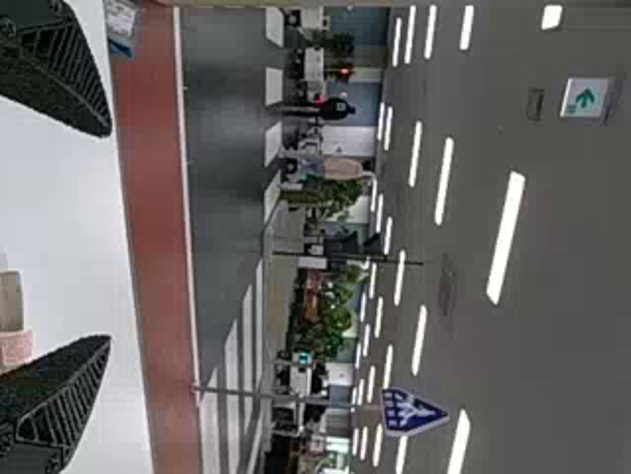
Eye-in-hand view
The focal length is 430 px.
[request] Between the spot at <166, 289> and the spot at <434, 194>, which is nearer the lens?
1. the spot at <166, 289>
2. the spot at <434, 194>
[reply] 1
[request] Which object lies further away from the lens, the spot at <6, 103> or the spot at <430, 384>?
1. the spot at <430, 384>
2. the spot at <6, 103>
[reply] 1
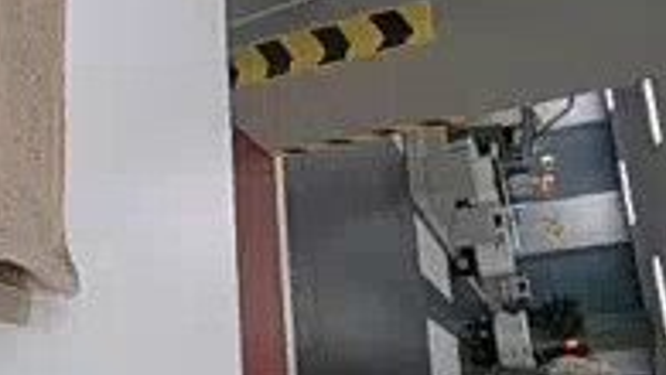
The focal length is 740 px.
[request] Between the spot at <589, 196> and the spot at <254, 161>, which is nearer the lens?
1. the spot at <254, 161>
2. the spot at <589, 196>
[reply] 1
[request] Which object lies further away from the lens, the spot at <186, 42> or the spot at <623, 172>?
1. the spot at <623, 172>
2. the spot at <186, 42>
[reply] 1
